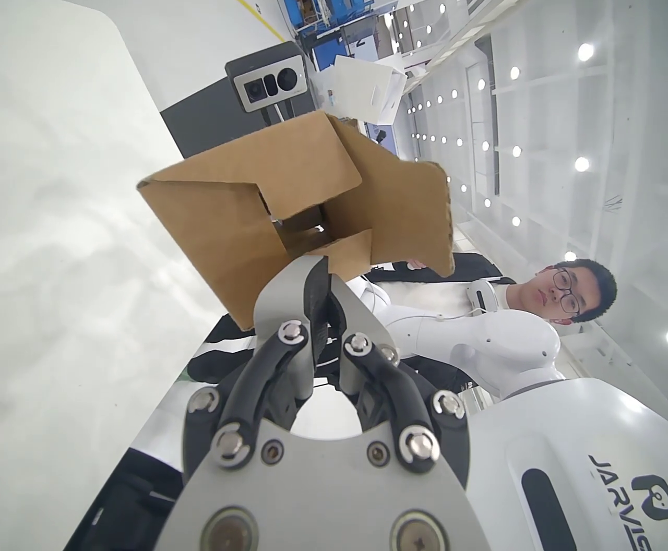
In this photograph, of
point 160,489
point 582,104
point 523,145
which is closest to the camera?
point 160,489

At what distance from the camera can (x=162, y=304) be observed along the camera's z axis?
16.33 inches

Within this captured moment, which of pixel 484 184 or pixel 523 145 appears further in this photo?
pixel 484 184

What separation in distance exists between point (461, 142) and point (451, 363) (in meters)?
7.29

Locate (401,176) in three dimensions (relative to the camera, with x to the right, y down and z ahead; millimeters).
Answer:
(25, -33, 80)

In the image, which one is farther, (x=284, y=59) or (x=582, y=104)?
(x=582, y=104)

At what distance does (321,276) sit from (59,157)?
0.43m

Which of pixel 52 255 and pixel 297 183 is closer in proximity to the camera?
pixel 297 183

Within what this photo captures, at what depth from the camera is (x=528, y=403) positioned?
252mm

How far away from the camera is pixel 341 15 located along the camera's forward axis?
4.69 meters

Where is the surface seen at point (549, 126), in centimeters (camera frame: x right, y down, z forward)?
(360.1, -246.8, 371.6)

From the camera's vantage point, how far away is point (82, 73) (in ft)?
1.11

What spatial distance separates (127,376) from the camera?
1.105 feet

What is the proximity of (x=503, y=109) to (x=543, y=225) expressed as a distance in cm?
239.3

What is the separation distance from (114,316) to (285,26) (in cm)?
604.2

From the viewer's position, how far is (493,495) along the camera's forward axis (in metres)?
0.21

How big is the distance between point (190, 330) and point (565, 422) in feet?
1.76

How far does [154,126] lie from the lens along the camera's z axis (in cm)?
46.5

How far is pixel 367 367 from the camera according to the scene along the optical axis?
7.8 cm

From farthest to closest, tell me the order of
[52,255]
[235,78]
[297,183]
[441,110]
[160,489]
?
[441,110] → [160,489] → [52,255] → [235,78] → [297,183]

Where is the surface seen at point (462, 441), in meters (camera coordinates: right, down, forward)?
(0.037, 0.044, 0.064)

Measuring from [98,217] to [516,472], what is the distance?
58.4 centimetres

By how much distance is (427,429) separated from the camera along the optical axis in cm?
6.4
